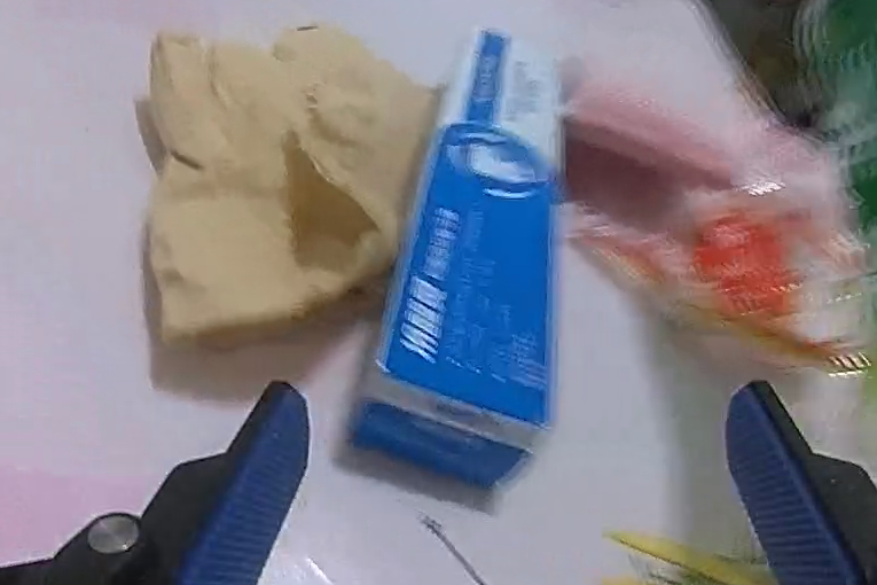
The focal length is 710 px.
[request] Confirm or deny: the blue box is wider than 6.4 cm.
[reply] No.
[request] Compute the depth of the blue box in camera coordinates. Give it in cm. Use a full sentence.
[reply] The z-distance from the camera to the blue box is 20.6 cm.
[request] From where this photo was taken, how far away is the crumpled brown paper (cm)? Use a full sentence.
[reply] The crumpled brown paper is at a depth of 22.5 cm.
